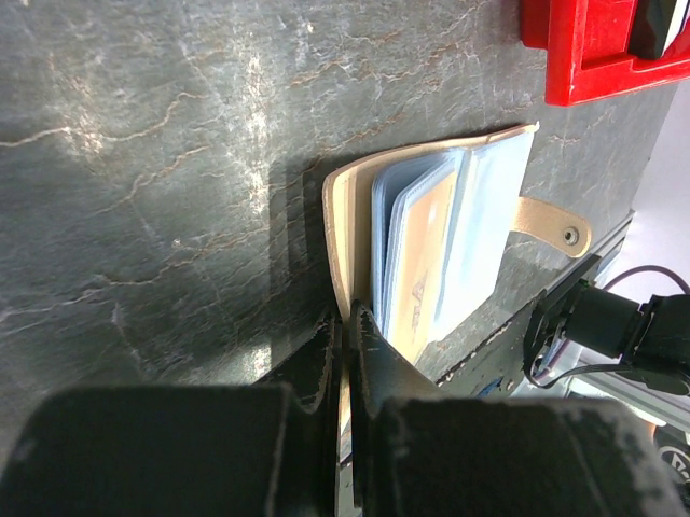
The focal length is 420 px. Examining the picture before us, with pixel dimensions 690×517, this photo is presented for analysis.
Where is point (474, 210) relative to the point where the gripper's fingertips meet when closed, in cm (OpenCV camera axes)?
(5.7, -4.1, 3.8)

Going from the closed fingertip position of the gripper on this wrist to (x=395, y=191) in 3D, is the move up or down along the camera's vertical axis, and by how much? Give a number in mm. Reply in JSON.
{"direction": "up", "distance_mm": 41}

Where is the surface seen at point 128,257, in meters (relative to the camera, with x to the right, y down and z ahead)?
(-0.048, 0.000, 0.090)

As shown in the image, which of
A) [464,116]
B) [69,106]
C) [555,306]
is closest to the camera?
[69,106]

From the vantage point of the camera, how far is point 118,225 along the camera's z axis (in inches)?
3.38

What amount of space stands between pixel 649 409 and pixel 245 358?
76.4 centimetres

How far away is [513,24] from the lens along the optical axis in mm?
174

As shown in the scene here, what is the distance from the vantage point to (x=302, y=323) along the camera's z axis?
142 mm

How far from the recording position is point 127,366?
0.099 metres

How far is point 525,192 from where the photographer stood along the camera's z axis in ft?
0.843

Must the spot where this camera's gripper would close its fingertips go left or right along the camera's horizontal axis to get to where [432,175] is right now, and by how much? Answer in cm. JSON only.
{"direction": "right", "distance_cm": 2.9}

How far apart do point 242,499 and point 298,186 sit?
97 millimetres

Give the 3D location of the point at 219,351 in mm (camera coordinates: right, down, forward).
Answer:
(-37, 26, 119)

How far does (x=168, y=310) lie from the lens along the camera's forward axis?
0.102m

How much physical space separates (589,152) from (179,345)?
34.4 centimetres

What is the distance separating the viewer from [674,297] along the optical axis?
389 millimetres

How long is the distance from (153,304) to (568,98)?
16.2cm

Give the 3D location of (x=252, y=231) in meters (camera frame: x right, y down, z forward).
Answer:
(-0.026, -0.008, 0.112)

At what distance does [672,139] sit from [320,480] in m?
0.711

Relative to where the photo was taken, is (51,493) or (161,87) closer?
(51,493)

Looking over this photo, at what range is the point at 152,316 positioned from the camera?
0.099m

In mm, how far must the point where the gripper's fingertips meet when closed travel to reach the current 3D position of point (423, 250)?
36

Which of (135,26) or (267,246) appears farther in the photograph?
(267,246)

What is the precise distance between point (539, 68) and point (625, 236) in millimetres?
579

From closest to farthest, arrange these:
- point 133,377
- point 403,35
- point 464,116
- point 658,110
point 133,377, point 403,35, point 464,116, point 658,110

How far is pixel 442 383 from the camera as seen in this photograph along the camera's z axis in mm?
268
